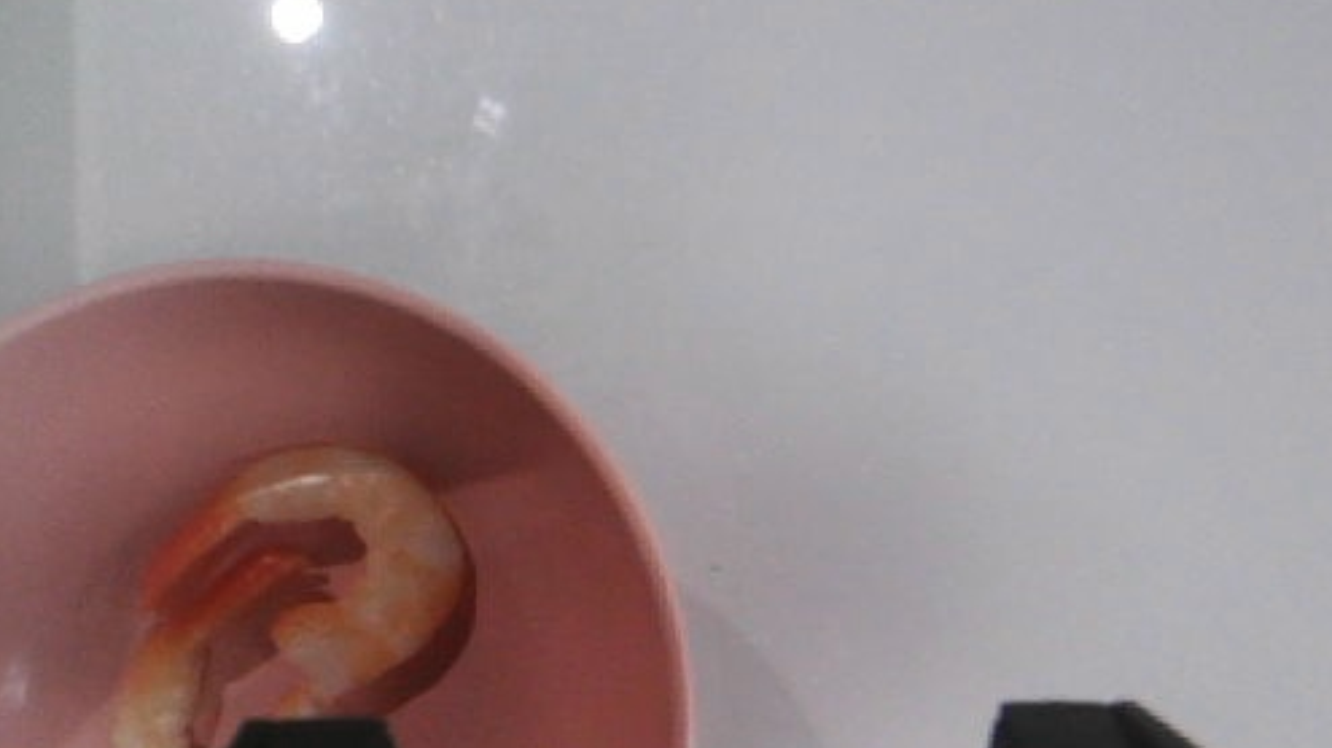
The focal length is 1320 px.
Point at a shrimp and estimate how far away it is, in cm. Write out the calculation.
Pixel: (364, 620)
Endpoints: (119, 703), (429, 494)
Span in the image = sqrt((429 - 119)^2 + (703 - 494)^2) = 374 px
True span: about 6.5 cm
Distance from the camera = focal length * true span / span in the image = 1320 * 6.5 / 374 = 22.9 cm
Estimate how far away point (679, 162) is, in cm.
25.9
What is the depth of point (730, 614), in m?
0.245
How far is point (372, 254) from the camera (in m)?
0.256
